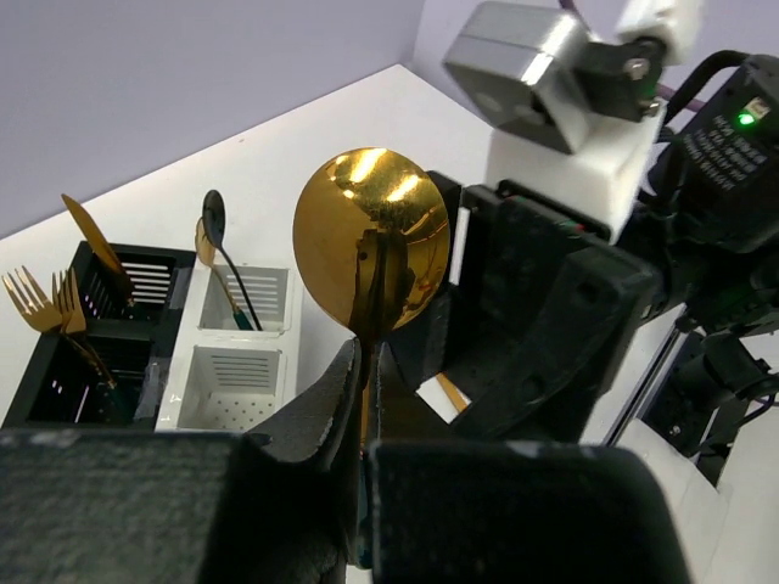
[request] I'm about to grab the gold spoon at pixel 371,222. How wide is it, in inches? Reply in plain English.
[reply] The true width of the gold spoon at pixel 371,222 is 1.6 in.
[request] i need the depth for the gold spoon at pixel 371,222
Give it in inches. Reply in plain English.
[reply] In this image, the depth of the gold spoon at pixel 371,222 is roughly 4.7 in.
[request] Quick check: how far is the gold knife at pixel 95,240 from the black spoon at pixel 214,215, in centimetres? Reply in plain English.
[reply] The distance separating the gold knife at pixel 95,240 and the black spoon at pixel 214,215 is roughly 11.6 cm.
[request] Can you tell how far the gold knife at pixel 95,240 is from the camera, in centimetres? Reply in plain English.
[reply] The gold knife at pixel 95,240 appears at a camera distance of 44.1 cm.
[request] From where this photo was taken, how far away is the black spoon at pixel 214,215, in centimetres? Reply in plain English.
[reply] Along the camera's viewing axis, the black spoon at pixel 214,215 is 43.7 cm out.
